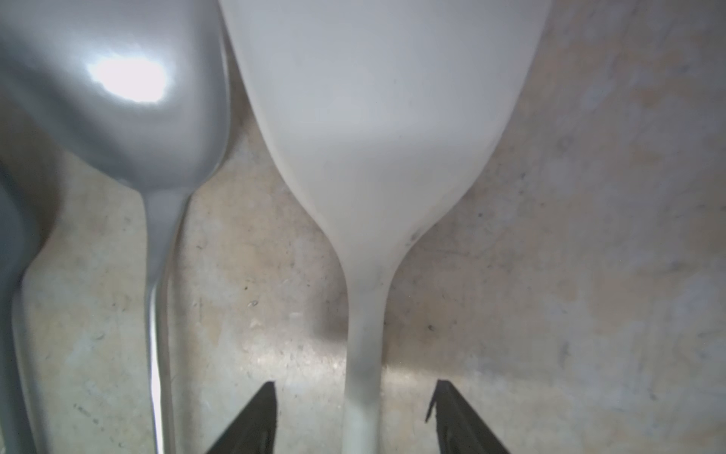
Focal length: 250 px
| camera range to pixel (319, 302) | 11.4 centimeters |
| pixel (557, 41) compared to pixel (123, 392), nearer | pixel (557, 41) |
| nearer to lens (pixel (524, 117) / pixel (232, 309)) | pixel (524, 117) |
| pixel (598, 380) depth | 10.4 centimeters |
